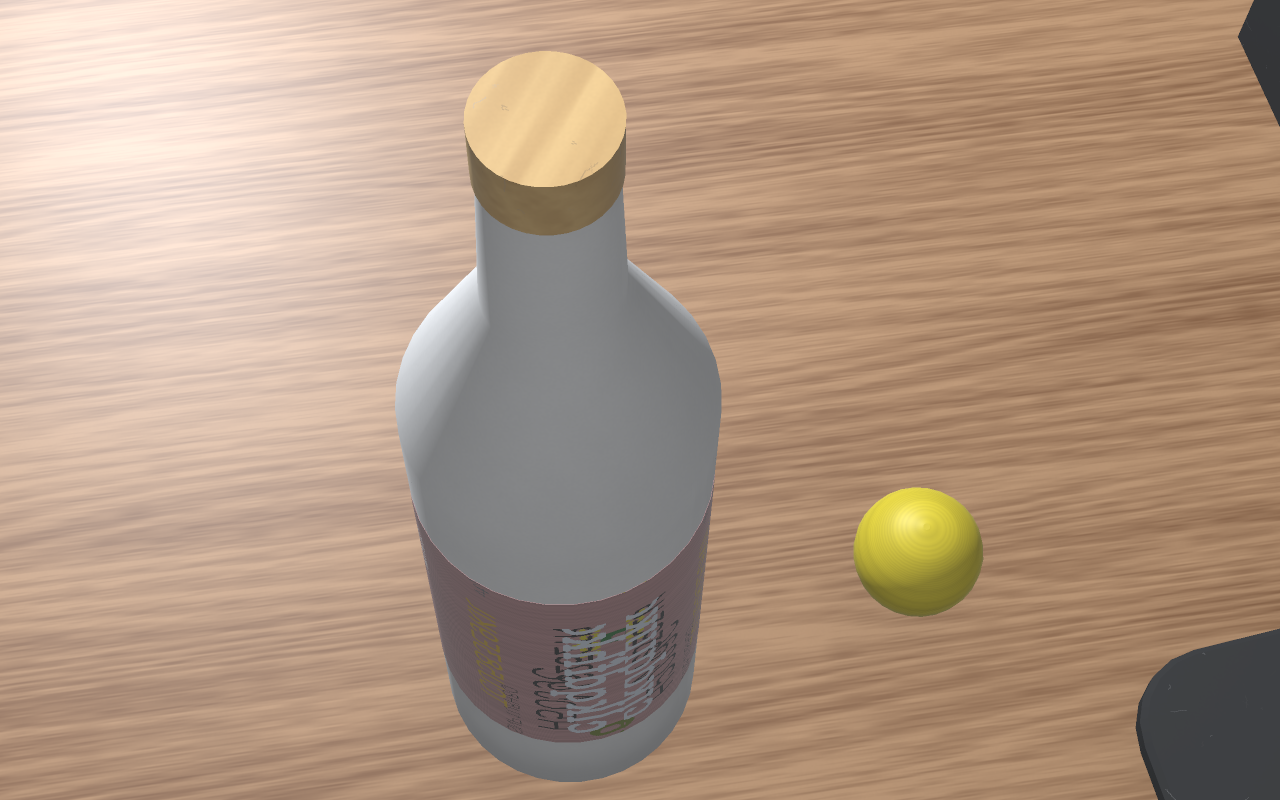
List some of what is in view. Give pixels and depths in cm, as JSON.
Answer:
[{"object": "ball", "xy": [918, 552], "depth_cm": 63.9}]

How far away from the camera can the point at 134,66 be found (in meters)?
0.760

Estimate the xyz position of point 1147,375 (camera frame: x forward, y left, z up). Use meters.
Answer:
(0.710, -0.169, 0.008)

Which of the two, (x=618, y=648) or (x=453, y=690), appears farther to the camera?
(x=453, y=690)

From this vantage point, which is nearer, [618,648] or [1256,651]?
[618,648]

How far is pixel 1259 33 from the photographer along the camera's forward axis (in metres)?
0.645

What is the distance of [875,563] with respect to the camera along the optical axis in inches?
25.41

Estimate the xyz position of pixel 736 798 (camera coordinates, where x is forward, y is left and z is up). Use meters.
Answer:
(0.644, -0.029, -0.120)

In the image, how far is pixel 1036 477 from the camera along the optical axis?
0.693m

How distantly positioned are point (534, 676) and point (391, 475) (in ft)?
0.485

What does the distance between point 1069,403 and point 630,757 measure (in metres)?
0.191

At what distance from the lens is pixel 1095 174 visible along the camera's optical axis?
0.744 m

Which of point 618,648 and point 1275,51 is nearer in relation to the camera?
point 618,648

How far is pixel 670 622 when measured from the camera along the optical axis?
557 mm

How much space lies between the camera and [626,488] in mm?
472

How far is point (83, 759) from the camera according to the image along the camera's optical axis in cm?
64.7

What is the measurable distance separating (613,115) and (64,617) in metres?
0.347

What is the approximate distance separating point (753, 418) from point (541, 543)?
23.2cm
